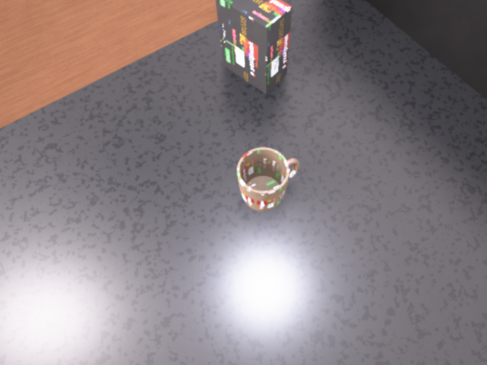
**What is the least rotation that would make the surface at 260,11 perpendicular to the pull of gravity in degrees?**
0 deg

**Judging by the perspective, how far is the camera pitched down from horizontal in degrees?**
63 deg

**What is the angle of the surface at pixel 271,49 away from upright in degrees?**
0 deg

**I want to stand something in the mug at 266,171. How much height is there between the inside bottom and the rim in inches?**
3.5 inches

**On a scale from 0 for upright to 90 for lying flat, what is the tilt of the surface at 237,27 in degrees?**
0 deg

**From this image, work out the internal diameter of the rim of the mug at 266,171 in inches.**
3.2 inches

